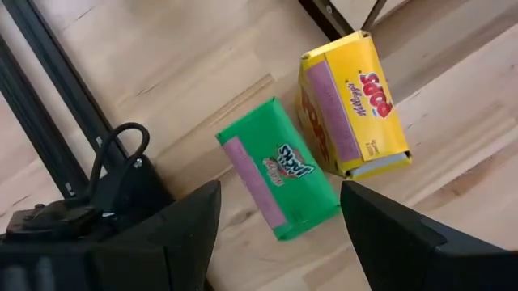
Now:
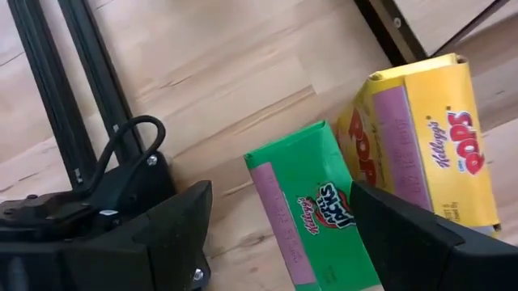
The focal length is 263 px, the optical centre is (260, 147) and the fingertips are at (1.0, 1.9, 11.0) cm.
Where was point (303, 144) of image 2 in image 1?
[261, 117]
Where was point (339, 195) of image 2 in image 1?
[294, 152]
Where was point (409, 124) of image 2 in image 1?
[334, 89]
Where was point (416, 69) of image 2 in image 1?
[333, 46]
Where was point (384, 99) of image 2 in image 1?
[314, 72]
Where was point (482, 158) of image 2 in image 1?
[390, 105]
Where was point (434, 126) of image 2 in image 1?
[351, 87]
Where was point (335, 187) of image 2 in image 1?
[290, 146]
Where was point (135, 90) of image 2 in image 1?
[110, 102]
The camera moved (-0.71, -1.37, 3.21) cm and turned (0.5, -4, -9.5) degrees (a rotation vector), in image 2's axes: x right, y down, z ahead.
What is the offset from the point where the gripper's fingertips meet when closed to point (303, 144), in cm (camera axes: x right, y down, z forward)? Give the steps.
In image 1: (261, 117)
Lens distortion: small
Corrected for the turn = (261, 117) rotated by (-0.5, 4, 9.5) degrees = (284, 121)
Disparity in y = 121 − 144 = -23 px
Pixels from centre = 121 − 147 = -26 px
Depth = (focal length × move down − pixels from centre × move ahead) ÷ disparity = (263 × (-1.37) − (-26) × 3.21) ÷ (-23) = (-360.31 − (-83.46)) ÷ (-23) = -276.85 ÷ (-23) = 12.0 cm
Right of the camera = (x − centre x) × depth ÷ focal length = (303 − 260) × 12.0 ÷ 263 = 2.0 cm
Down from the camera = (y − centre y) × depth ÷ focal length = (144 − 147) × 12.0 ÷ 263 = -0.1 cm
From the fingertips = (right, down, depth) − fingertips = (2.0, -0.1, 12.0) − (1.0, 1.9, 11.0) = (1.0, -2.0, 1.0) cm
Would the fingertips close on that exact spot? no
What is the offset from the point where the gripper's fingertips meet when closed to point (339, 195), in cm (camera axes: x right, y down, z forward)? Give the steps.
In image 1: (294, 152)
Lens distortion: small
Corrected for the turn = (294, 152) rotated by (-0.5, 4, 9.5) degrees = (311, 161)
Disparity in y = 161 − 195 = -34 px
Pixels from centre = 161 − 147 = 14 px
Depth = (focal length × move down − pixels from centre × move ahead) ÷ disparity = (263 × (-1.37) − 14 × 3.21) ÷ (-34) = (-360.31 − 44.94) ÷ (-34) = -405.25 ÷ (-34) = 11.9 cm
Right of the camera = (x − centre x) × depth ÷ focal length = (339 − 260) × 11.9 ÷ 263 = 3.6 cm
Down from the camera = (y − centre y) × depth ÷ focal length = (195 − 147) × 11.9 ÷ 263 = 2.2 cm
From the fingertips = (right, down, depth) − fingertips = (3.6, 2.2, 11.9) − (1.0, 1.9, 11.0) = (2.6, 0.3, 0.9) cm
Would the fingertips close on that exact spot? maybe
